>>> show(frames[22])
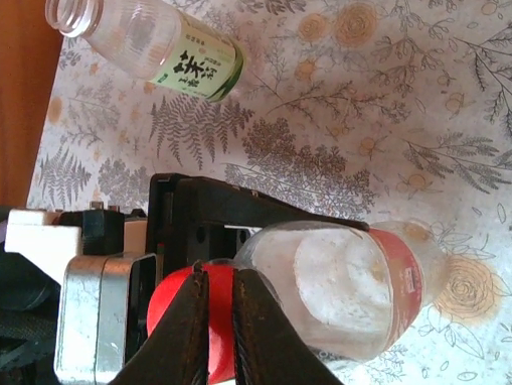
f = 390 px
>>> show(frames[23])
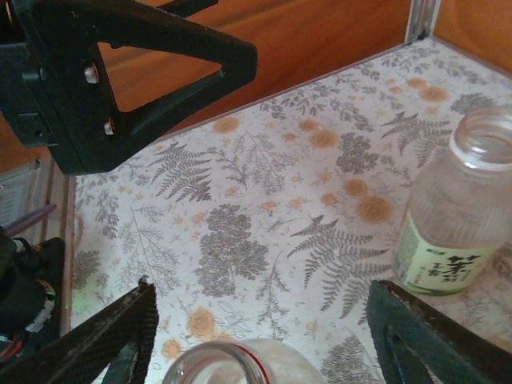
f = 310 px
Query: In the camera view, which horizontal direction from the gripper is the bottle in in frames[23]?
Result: Right.
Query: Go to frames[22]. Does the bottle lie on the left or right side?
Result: Left.
